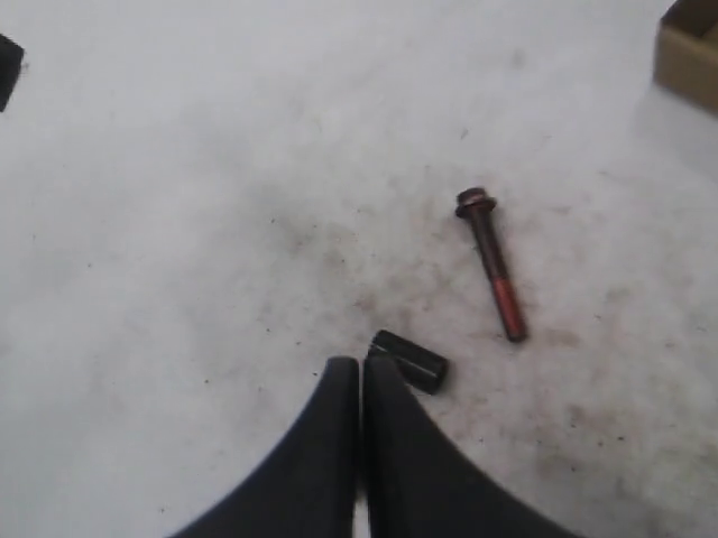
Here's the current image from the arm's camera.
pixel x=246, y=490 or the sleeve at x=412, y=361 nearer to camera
pixel x=246, y=490

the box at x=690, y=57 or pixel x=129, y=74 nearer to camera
box at x=690, y=57

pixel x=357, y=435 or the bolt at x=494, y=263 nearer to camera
pixel x=357, y=435

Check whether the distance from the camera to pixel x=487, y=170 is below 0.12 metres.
no

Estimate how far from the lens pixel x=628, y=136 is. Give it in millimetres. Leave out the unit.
277

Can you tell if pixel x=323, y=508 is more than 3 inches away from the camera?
no

